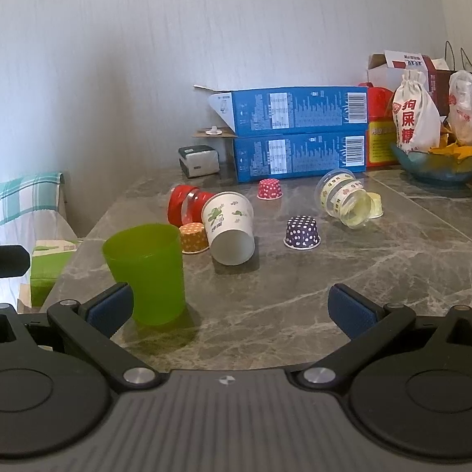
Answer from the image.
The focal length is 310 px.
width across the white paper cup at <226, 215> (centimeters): 5.5
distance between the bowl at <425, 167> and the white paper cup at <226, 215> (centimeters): 41.7
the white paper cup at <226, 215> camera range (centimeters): 36.2
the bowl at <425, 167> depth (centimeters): 50.5
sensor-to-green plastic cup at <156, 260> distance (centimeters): 24.4
